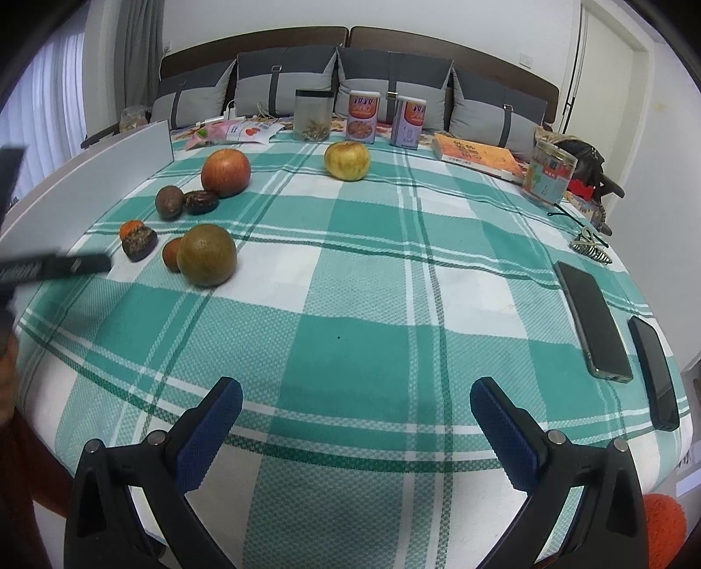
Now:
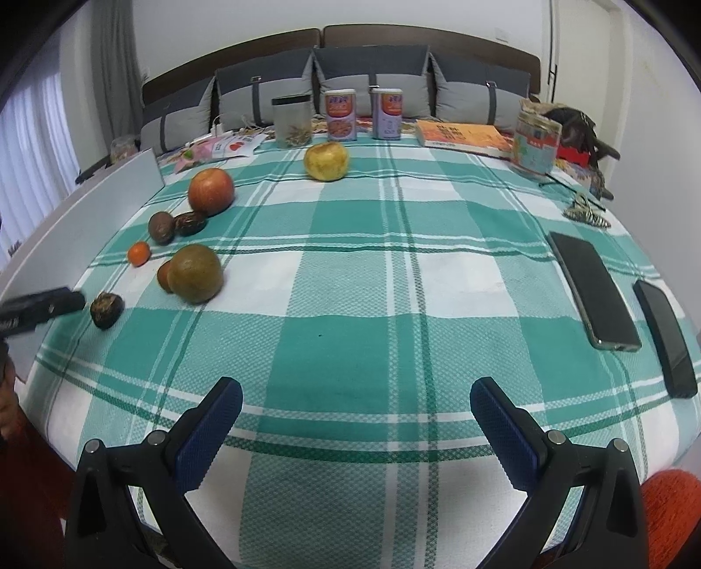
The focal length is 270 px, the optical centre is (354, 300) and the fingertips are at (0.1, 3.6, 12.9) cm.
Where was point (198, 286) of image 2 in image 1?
[211, 269]
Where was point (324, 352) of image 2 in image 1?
[343, 355]
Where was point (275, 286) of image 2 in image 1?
[291, 280]
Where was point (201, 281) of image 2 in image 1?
[215, 264]
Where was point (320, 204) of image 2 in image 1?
[338, 202]
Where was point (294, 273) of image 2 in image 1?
[311, 269]
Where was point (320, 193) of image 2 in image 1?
[338, 191]
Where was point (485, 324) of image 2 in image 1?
[497, 343]
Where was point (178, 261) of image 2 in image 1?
[191, 239]
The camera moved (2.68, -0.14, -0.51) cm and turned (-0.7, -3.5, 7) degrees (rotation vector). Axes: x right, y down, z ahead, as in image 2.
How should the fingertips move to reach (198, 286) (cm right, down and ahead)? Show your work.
Match in image 1: (211, 269)
Lens distortion: too large to triangulate
Estimated depth ≈ 18.7 cm
Right of the camera ≈ -12.3 cm
Down from the camera ≈ -1.1 cm
From the fingertips = (right, down, depth) - fingertips = (-12.3, -1.1, 18.7) - (0.1, 3.6, 12.9) = (-12.4, -4.7, 5.8) cm
Would the fingertips close on that exact spot? no
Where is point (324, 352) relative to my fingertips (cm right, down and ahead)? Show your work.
Match in image 1: (343, 355)
Lens distortion: small
Corrected for the turn = (343, 355) rotated by (0.7, 3.5, -7) degrees = (366, 352)
Shift in x = 366 - 324 = 42 px
Pixels from centre = 366 - 354 = 12 px
Depth = (focal length * move right - pixels from centre * move ahead) / shift = (270 * 2.68 - 12 * (-0.51)) / 42 = (723.6 - (-6.12)) / 42 = 729.72 / 42 = 17.4 cm
Right of the camera = (x - centre x) * depth / focal length = (324 - 354) * 17.4 / 270 = -1.9 cm
Down from the camera = (y - centre y) * depth / focal length = (352 - 300) * 17.4 / 270 = 3.4 cm
From the fingertips = (right, down, depth) - fingertips = (-1.9, 3.4, 17.4) - (0.1, 3.6, 12.9) = (-2.0, -0.2, 4.5) cm
Would the fingertips close on that exact spot? no
